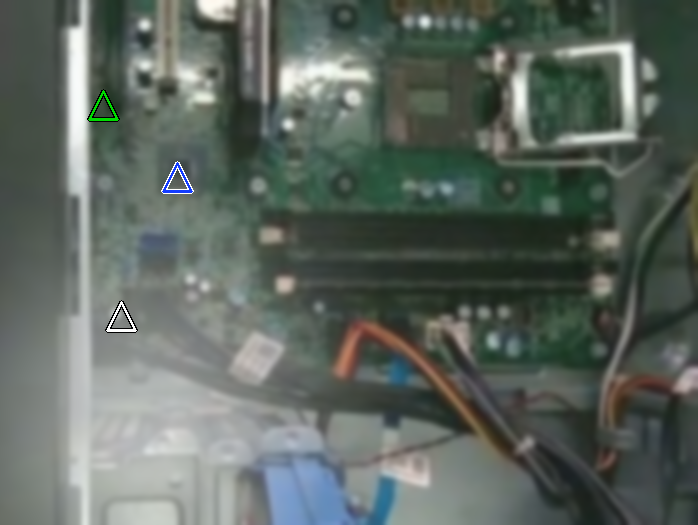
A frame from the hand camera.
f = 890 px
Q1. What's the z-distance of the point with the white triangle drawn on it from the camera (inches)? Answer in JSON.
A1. {"result_in": 14.4}

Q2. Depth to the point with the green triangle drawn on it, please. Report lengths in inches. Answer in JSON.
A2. {"result_in": 15.0}

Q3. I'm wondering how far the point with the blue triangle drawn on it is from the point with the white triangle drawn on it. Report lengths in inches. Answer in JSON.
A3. {"result_in": 2.6}

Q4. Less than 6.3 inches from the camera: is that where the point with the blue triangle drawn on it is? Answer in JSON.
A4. {"result": false}

